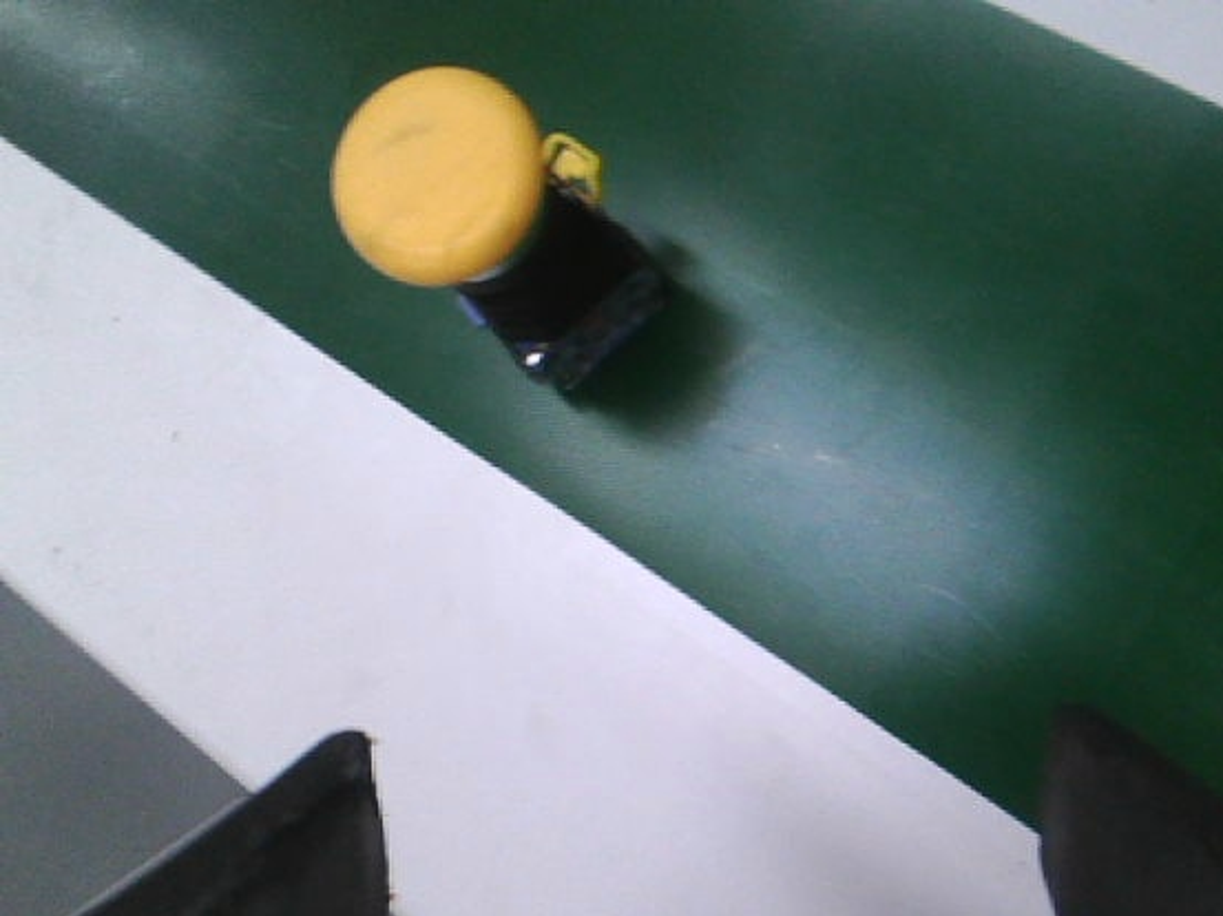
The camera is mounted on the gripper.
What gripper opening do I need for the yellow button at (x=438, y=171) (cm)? Around 3.8 cm
